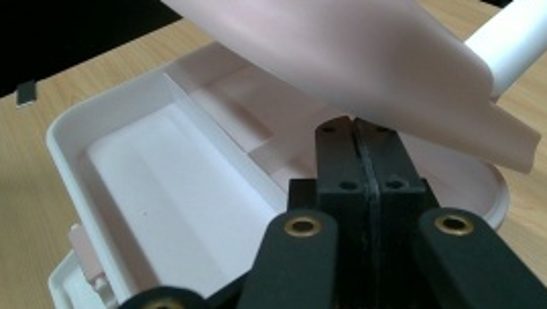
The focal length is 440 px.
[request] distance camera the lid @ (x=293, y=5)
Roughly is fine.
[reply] Approx. 3 inches.
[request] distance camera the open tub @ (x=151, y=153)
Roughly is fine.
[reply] Approx. 11 inches.
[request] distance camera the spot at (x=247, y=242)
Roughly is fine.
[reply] Approx. 9 inches.
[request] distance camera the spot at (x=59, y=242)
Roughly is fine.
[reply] Approx. 15 inches.
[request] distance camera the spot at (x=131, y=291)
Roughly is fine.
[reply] Approx. 7 inches.
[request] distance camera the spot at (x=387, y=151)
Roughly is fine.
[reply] Approx. 3 inches.
